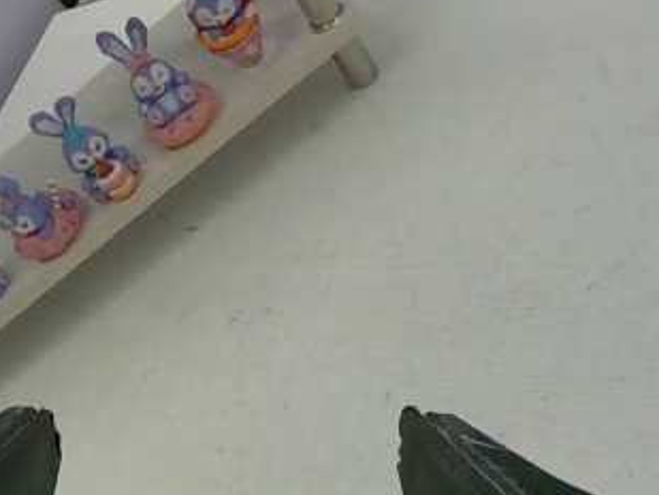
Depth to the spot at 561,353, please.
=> 0.465 meters
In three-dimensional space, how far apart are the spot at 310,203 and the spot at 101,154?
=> 0.158 meters
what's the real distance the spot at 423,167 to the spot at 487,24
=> 0.132 meters
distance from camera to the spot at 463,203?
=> 0.554 meters
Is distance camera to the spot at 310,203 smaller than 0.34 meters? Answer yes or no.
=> no
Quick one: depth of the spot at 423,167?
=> 0.589 meters
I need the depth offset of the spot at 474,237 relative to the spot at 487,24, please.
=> -0.106 meters
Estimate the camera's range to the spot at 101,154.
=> 0.608 meters
